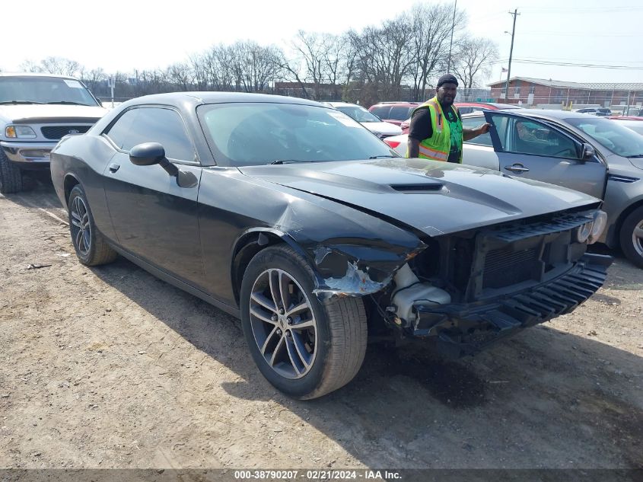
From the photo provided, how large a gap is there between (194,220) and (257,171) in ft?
1.56

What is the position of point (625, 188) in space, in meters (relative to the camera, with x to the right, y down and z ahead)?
(2.95, -0.51, 4.80)

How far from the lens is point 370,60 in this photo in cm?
5125

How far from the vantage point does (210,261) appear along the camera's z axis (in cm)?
287

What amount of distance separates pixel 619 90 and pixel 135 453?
227ft

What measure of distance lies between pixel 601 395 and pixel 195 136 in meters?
2.78

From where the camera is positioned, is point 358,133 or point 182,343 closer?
point 182,343

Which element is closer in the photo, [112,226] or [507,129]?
[112,226]

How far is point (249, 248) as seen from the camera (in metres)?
2.63

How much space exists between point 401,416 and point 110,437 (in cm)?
138

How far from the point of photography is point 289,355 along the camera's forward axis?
253 centimetres

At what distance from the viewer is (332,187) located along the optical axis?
253 centimetres

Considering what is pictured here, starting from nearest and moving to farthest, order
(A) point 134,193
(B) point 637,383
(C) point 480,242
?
(C) point 480,242 < (B) point 637,383 < (A) point 134,193

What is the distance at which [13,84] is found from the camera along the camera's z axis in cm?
851

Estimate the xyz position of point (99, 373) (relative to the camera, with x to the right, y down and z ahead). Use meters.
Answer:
(-1.26, 0.75, 2.81)

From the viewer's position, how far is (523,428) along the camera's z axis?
7.79 feet

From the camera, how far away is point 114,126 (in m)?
4.14

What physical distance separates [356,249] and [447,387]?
110 centimetres

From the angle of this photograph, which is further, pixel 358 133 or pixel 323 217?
pixel 358 133

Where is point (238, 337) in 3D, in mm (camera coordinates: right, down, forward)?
(-544, 634, 3248)

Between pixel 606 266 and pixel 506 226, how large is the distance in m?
1.09

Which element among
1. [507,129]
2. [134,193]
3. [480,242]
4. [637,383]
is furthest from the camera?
[507,129]

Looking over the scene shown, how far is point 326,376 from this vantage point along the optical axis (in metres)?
2.31
